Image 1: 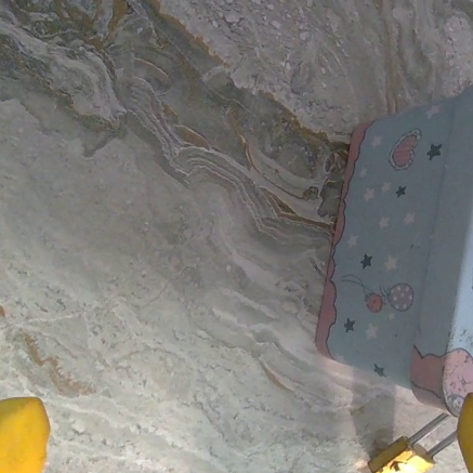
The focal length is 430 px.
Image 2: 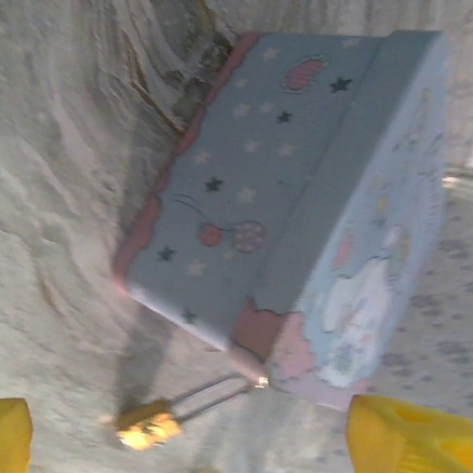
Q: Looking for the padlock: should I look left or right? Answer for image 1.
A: right
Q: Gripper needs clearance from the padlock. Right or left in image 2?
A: right
